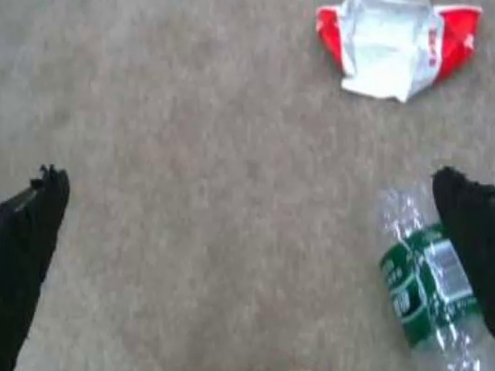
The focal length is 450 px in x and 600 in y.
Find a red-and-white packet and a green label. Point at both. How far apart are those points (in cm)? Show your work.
Red-and-white packet: at (398, 44), depth ≈ 43.6 cm
Green label: at (426, 280), depth ≈ 30.5 cm
Gap across the image ≈ 15.6 cm
Depth gap = 43.6 - 30.5 = 13.1 cm
Total distance = √(gap across the image² + depth gap²) = √(15.6² + 13.1²) = 20.4 cm
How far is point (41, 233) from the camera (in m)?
0.108
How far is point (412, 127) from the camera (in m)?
0.431
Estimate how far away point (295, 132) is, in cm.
46.6
